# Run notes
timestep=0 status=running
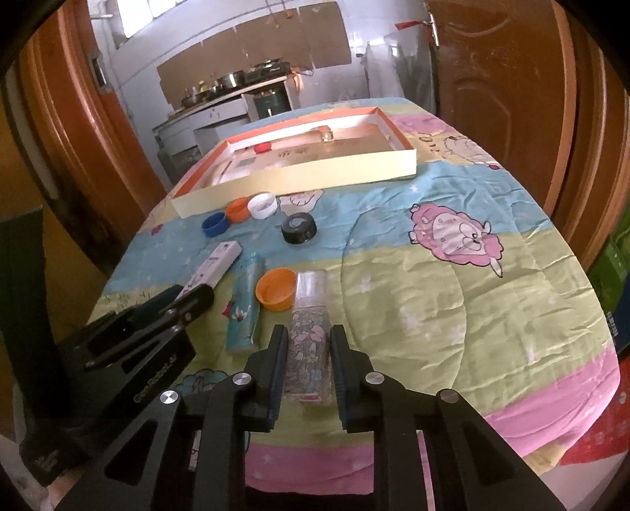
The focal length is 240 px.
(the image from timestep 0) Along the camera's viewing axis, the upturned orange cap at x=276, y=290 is 16 cm out.
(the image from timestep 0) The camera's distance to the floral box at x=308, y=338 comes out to 11 cm.
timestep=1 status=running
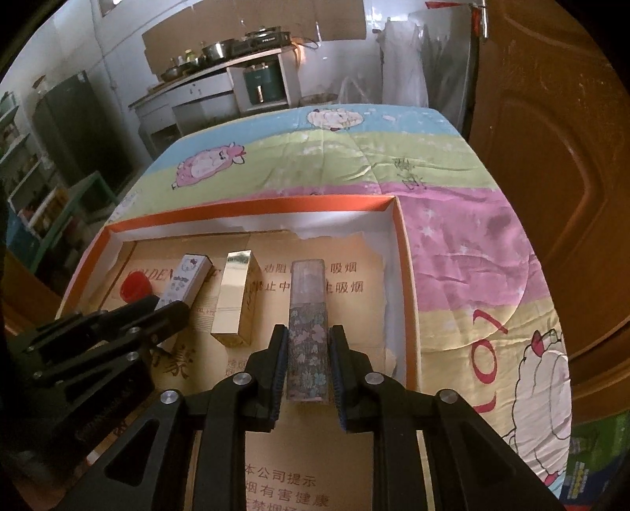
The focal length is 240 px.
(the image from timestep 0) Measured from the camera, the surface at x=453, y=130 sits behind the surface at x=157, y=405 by 26 cm.
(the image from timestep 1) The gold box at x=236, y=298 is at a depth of 13 cm.
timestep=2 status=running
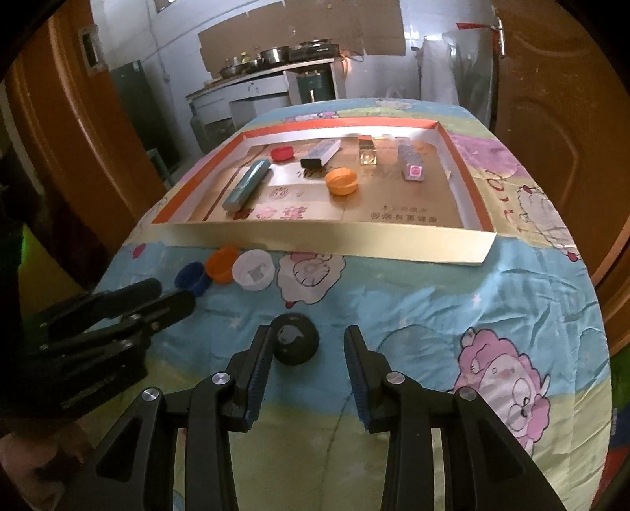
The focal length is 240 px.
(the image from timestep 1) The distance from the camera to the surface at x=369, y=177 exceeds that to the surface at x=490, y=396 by 12 cm.
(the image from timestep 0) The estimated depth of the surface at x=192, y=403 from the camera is 6 cm.
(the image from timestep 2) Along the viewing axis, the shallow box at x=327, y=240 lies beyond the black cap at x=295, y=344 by 4 cm.
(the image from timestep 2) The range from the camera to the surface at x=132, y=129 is 24 cm.
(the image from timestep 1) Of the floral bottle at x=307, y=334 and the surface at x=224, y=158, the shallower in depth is the floral bottle at x=307, y=334.
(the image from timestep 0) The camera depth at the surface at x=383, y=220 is 19 cm.
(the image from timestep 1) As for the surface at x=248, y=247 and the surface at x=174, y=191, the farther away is the surface at x=174, y=191.
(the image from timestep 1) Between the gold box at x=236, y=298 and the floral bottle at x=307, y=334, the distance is 5 cm.
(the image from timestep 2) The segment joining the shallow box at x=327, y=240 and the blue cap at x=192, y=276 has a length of 11 cm.
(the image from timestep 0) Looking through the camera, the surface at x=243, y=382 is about 7 cm away.
